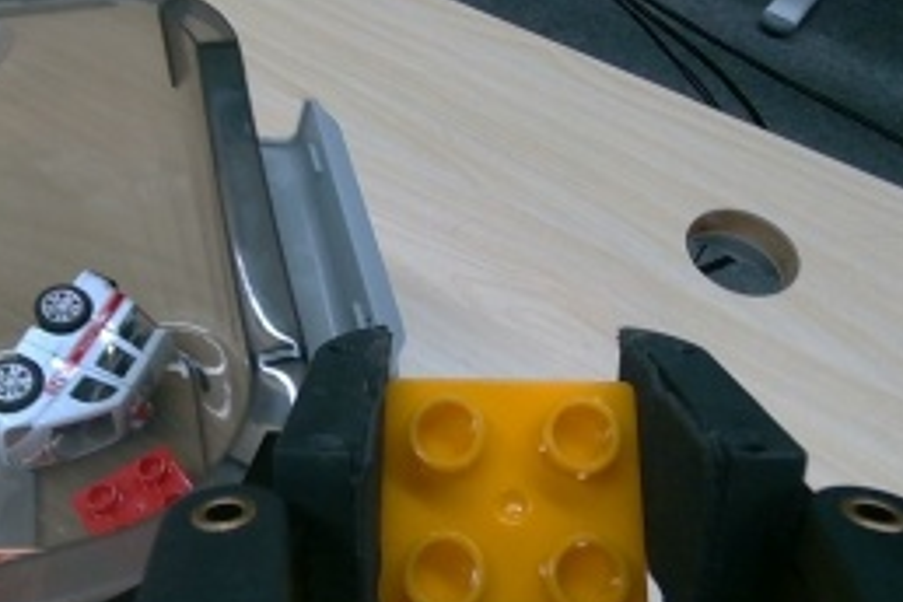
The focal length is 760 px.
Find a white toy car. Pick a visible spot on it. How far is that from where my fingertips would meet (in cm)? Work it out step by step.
Where the fingertips would meet: at (499, 383), depth: about 11.2 cm
White toy car: at (68, 393), depth: about 22.6 cm
Forward = object depth - fingertip depth = 22.6 - 11.2 = 11.4 cm
Right of the fingertips: about -12.0 cm
Down from the fingertips: about 1.0 cm
Total distance = sqrt(forward^2 + right^2 + down^2) = sqrt(11.4^2 + (-12.0)^2 + 1.0^2) = 16.6 cm
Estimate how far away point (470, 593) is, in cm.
8.6
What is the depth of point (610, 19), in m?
1.480
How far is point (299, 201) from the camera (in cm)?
19.5
